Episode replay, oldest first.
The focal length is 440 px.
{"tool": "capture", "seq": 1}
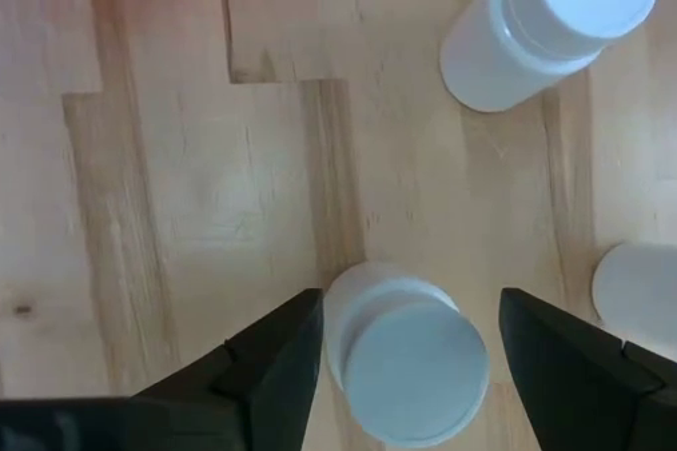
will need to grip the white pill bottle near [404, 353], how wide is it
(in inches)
1.3 in

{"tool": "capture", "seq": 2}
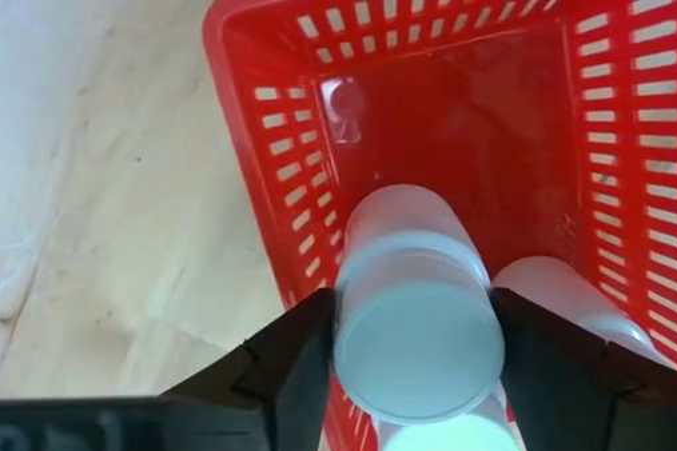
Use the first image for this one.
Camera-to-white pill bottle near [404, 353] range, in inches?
3.8 in

